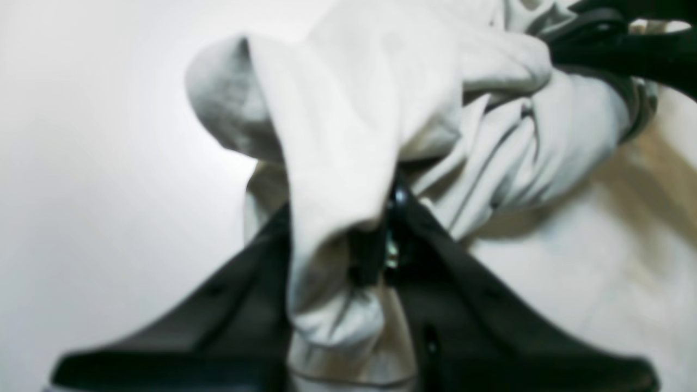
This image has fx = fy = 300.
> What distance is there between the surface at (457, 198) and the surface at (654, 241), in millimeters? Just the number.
178
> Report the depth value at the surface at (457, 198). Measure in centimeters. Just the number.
13.2
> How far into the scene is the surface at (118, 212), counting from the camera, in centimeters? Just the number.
15.8
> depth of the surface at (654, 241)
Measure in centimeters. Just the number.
20.1
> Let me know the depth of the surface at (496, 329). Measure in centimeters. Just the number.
5.3
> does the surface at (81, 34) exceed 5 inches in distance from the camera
Yes
